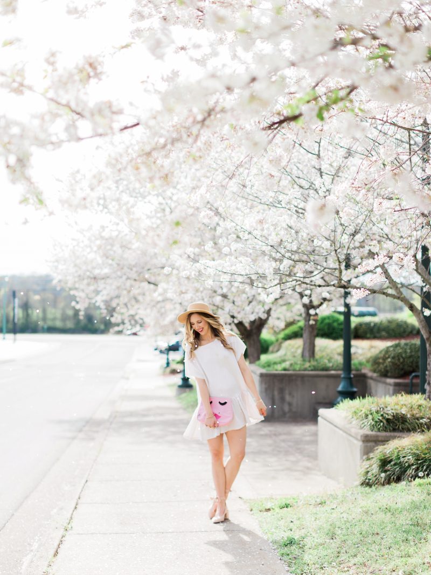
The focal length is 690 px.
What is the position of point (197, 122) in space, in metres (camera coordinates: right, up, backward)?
(-0.11, 0.97, -4.04)

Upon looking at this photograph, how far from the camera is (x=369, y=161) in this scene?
19.3ft

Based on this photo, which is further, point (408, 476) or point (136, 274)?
point (136, 274)

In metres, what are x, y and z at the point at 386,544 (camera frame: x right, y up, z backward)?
(1.22, -1.83, -4.90)

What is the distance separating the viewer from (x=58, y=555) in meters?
5.14

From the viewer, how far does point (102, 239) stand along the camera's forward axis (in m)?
17.3

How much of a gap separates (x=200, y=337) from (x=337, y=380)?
8.52m

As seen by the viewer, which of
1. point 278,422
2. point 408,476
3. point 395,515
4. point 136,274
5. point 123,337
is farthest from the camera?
point 123,337

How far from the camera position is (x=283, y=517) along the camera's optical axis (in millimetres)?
6098

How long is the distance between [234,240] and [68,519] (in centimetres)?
516

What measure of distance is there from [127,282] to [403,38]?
577 inches

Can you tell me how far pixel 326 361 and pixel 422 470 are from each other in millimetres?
8320

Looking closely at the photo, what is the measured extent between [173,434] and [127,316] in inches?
411

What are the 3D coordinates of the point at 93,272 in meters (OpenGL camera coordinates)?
(-3.24, 0.39, -18.23)

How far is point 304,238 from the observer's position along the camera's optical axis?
8.02 meters

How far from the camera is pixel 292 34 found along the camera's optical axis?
3.75 meters

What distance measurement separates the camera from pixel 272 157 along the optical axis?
6.29m

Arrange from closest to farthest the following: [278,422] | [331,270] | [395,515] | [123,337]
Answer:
[395,515], [331,270], [278,422], [123,337]

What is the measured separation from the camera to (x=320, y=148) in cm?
800

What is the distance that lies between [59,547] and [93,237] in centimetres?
1282

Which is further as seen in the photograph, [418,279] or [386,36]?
[418,279]

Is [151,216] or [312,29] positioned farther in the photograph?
[151,216]

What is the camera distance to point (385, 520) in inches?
213
